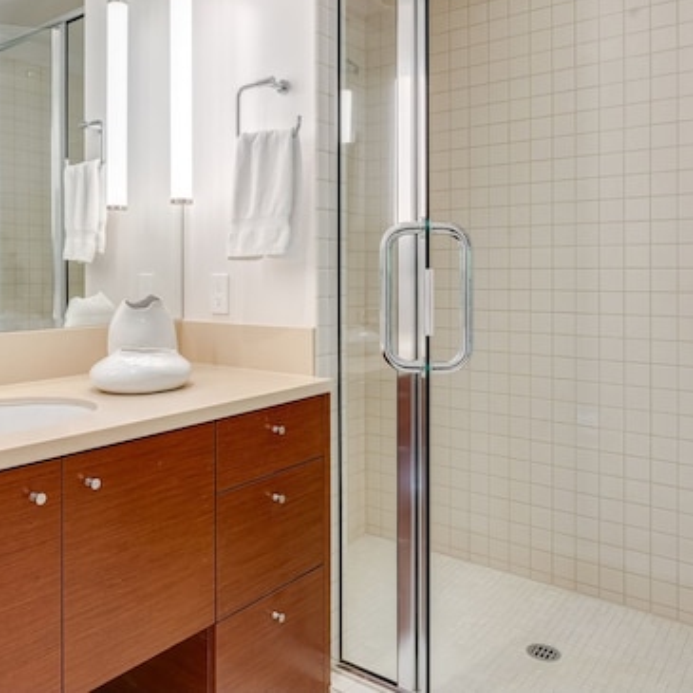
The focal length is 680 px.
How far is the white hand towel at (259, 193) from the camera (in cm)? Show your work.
Edges: (268, 129), (259, 258)
Physical size ≈ 36.5 cm
Size in the image = √((268 − 259)² + (258 − 129)²) = 129 px
Depth = focal length × physical size / size in the image = 680 × 36.5 / 129 = 192.4 cm
